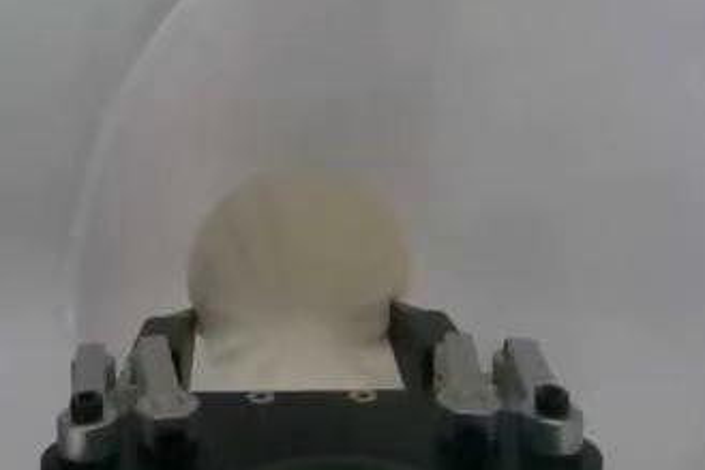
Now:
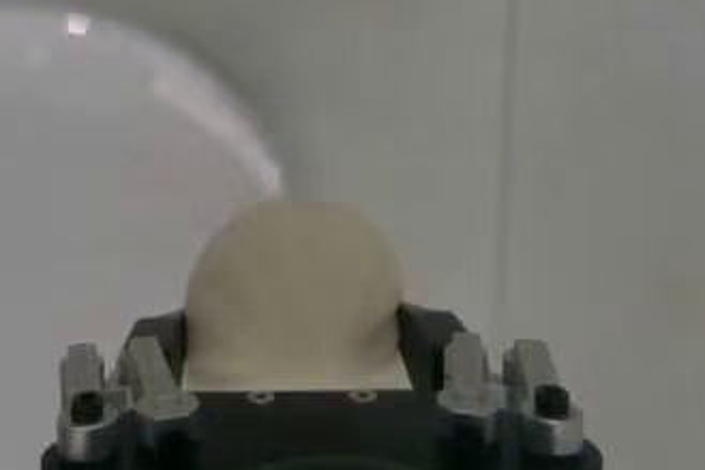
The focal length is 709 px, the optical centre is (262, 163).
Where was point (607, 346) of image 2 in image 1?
out of view
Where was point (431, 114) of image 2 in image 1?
out of view
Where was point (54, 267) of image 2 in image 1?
[500, 243]
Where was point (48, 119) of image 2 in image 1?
[513, 36]
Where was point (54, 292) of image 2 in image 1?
[497, 278]
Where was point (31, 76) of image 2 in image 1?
out of view
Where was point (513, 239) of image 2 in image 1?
out of view
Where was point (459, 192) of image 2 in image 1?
out of view
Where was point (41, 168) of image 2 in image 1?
[497, 105]
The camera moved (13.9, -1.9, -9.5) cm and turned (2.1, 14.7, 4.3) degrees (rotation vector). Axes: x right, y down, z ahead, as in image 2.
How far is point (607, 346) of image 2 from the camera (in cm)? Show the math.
Match in image 1: out of view, so can't triangulate
Estimated depth ≈ 44.7 cm
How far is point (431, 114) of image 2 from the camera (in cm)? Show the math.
Match in image 1: out of view, so can't triangulate
Estimated depth ≈ 50.2 cm
